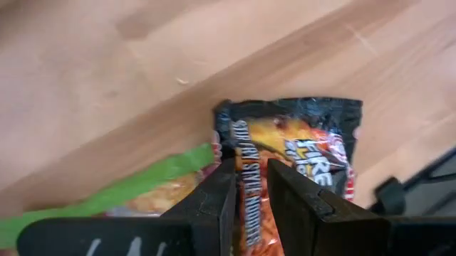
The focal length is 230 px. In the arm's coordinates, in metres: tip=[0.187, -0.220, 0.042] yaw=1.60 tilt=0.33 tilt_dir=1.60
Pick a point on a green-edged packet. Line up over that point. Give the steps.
Green-edged packet: at (107, 199)
Where the gripper would land: (242, 160)
Offset right in the image ≈ -0.073 m
Offset up in the image ≈ -0.029 m
Image right, in the arm's axes = (cos(yaw), sin(yaw)) = (cos(1.60), sin(1.60)) = (-0.029, 1.000)
Image up, in the arm's axes = (-sin(yaw), cos(yaw)) = (-1.000, -0.029)
Move = offset right * image right + offset up * image up = -0.073 * (-0.029, 1.000) + (-0.029) * (-1.000, -0.029) = (0.031, -0.072) m
Goal = tip + move = (0.187, -0.220) + (0.031, -0.072) = (0.218, -0.292) m
Distance to move = sqrt(0.031^2 + (-0.072)^2) = 0.078 m
Lined up before moving (within 0.02 m)? 0.078 >= 0.02, so no
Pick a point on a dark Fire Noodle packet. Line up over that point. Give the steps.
Dark Fire Noodle packet: at (299, 153)
Where the gripper would land: (242, 160)
Offset right in the image ≈ 0.038 m
Offset up in the image ≈ -0.005 m (measured in the arm's xy plane; from this camera angle, the point appears above the landing spot)
Image right, in the arm's axes = (cos(yaw), sin(yaw)) = (cos(1.60), sin(1.60)) = (-0.029, 1.000)
Image up, in the arm's axes = (-sin(yaw), cos(yaw)) = (-1.000, -0.029)
Move = offset right * image right + offset up * image up = 0.038 * (-0.029, 1.000) + (-0.005) * (-1.000, -0.029) = (0.004, 0.038) m
Goal = tip + move = (0.187, -0.220) + (0.004, 0.038) = (0.191, -0.182) m
Distance to move = sqrt(0.004^2 + 0.038^2) = 0.038 m
Lined up before moving (within 0.02 m)? 0.038 >= 0.02, so no
